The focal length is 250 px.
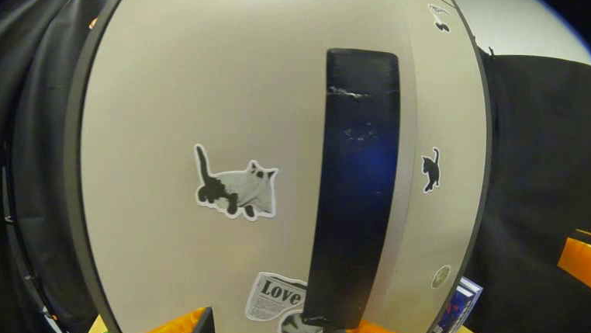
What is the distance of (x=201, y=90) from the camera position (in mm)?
133

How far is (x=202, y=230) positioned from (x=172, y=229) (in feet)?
0.070

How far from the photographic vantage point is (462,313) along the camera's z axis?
346mm

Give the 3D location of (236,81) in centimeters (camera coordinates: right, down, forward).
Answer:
(-3.2, -5.7, 13.4)

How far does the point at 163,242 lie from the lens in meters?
0.140

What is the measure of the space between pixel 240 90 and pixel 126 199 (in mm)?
108

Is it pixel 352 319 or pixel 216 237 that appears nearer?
pixel 352 319

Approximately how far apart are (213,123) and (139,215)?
3.31 inches

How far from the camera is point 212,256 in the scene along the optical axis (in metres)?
0.142

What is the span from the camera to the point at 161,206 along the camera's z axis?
138 millimetres

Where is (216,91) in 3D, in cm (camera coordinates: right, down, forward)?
(-4.4, -5.1, 13.3)

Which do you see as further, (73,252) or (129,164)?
(73,252)

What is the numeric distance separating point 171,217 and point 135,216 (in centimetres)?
2.9

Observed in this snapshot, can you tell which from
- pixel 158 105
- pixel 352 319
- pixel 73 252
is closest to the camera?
pixel 352 319

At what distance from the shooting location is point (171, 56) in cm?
12.9

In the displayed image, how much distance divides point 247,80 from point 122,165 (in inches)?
3.94

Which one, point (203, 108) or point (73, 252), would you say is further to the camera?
point (73, 252)

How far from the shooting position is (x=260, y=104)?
0.445 feet

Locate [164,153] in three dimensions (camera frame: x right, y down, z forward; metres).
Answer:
(-0.078, -0.012, 0.135)

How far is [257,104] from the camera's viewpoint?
13.6cm

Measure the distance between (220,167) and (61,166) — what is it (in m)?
0.557

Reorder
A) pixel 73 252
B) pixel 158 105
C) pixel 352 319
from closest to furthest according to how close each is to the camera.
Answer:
pixel 352 319, pixel 158 105, pixel 73 252

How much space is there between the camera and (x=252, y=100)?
0.135 m
